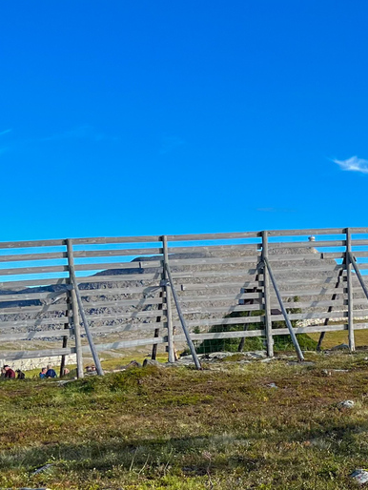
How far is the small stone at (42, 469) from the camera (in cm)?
640.2
